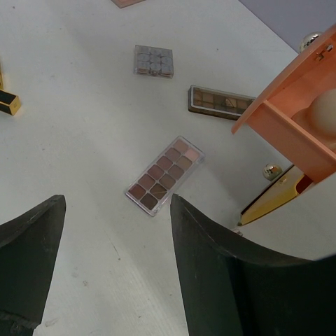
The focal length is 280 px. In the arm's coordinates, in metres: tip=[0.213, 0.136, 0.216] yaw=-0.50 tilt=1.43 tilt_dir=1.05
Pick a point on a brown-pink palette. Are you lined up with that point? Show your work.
Brown-pink palette: pixel (165, 175)
Spot straight below the gripper: (97, 272)
Gap right in the image ~ 0.087 m
Gap up in the image ~ 0.132 m
Image right, in the arm's axes = (cos(yaw), sin(yaw)) = (cos(-0.50), sin(-0.50)) = (0.878, -0.479)
Image up, in the arm's axes = (-sin(yaw), cos(yaw)) = (0.479, 0.878)
Move = gap right * image right + gap up * image up = 0.087 * (0.878, -0.479) + 0.132 * (0.479, 0.878) = (0.140, 0.074) m
Goal = tip + move = (0.213, 0.136) + (0.140, 0.074) = (0.353, 0.210) m
Length of the move = sqrt(0.140**2 + 0.074**2) = 0.158 m
Lined up (within 0.02 m)? 0.158 >= 0.02, so no
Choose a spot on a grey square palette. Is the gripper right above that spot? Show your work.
Grey square palette: pixel (155, 61)
Spot straight below the gripper: (97, 272)
Gap right in the image ~ 0.078 m
Gap up in the image ~ 0.360 m
Image right, in the arm's axes = (cos(yaw), sin(yaw)) = (cos(-0.50), sin(-0.50)) = (0.878, -0.479)
Image up, in the arm's axes = (-sin(yaw), cos(yaw)) = (0.479, 0.878)
Move = gap right * image right + gap up * image up = 0.078 * (0.878, -0.479) + 0.360 * (0.479, 0.878) = (0.241, 0.279) m
Goal = tip + move = (0.213, 0.136) + (0.241, 0.279) = (0.454, 0.415) m
Length of the move = sqrt(0.241**2 + 0.279**2) = 0.369 m
Lined up (within 0.02 m)? 0.369 >= 0.02, so no
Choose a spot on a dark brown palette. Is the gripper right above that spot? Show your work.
Dark brown palette: pixel (221, 103)
Spot straight below the gripper: (97, 272)
Gap right in the image ~ 0.193 m
Gap up in the image ~ 0.281 m
Image right, in the arm's axes = (cos(yaw), sin(yaw)) = (cos(-0.50), sin(-0.50)) = (0.878, -0.479)
Image up, in the arm's axes = (-sin(yaw), cos(yaw)) = (0.479, 0.878)
Move = gap right * image right + gap up * image up = 0.193 * (0.878, -0.479) + 0.281 * (0.479, 0.878) = (0.304, 0.154) m
Goal = tip + move = (0.213, 0.136) + (0.304, 0.154) = (0.517, 0.290) m
Length of the move = sqrt(0.304**2 + 0.154**2) = 0.341 m
Lined up (within 0.02 m)? 0.341 >= 0.02, so no
